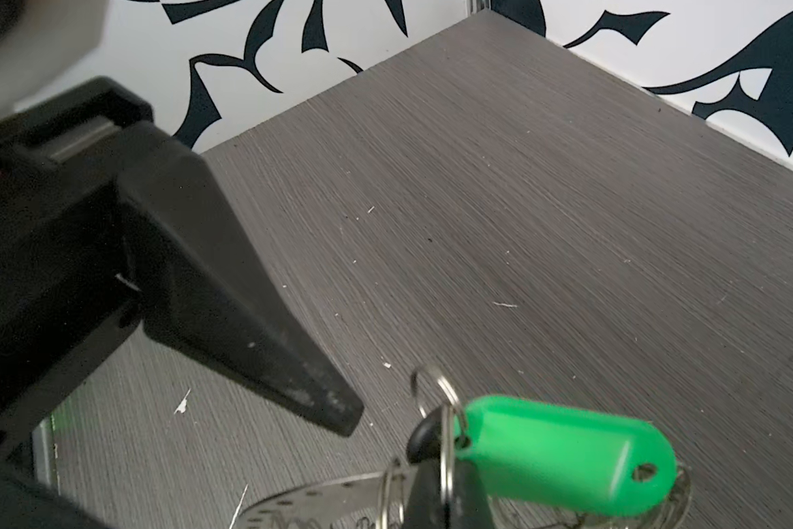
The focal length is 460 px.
Would a block dropped immediately to the image-right of the green tag at (573,459) crowd the space between the green tag at (573,459) and the long scratch at (246,485)?
A) yes
B) no
B
In an unmirrored copy of the camera image, which side of the long scratch at (246,485) would the green tag at (573,459) appear on: right or left?
A) left
B) right
B
Sorting items by how far they are from the camera, closest first, does the long scratch at (246,485) come after the green tag at (573,459)?
A) yes
B) no
A
